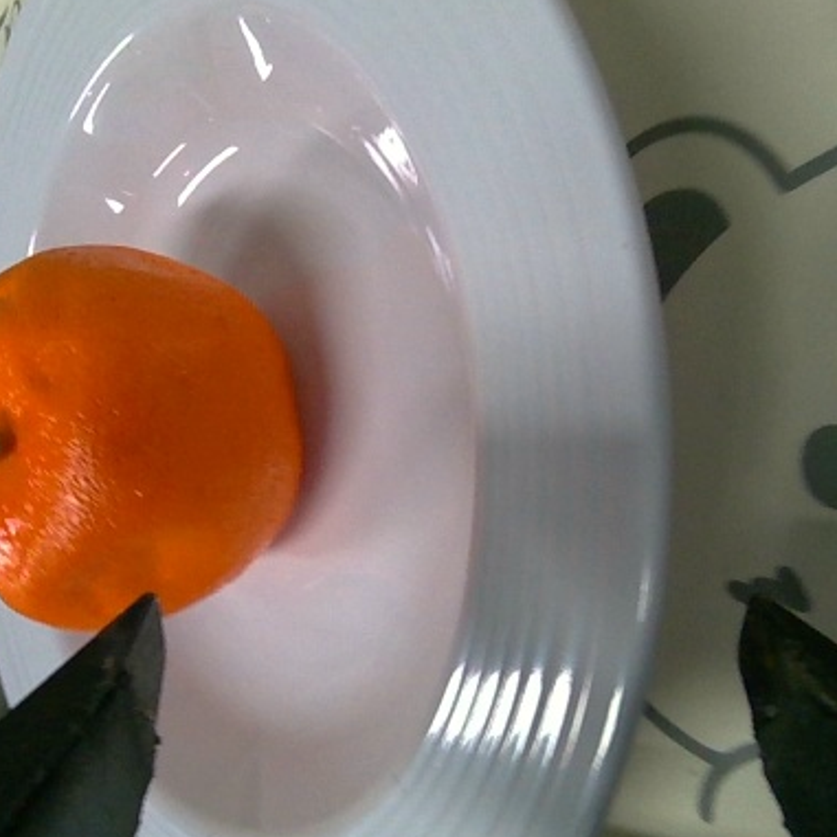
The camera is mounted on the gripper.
Query: how far left or right do the fingers have to go to be in line with the plate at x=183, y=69
Give it in cm. Use signs: + is right.
Result: -4.6
Query: The plate: still ahead of the fingertips after they advance 6 cm in the direction they face? Reply YES or NO.
Result: YES
Query: how far is the plate off the gripper line vertically in the hand cam
Give it in cm. Use signs: + is down.
Result: -4.2
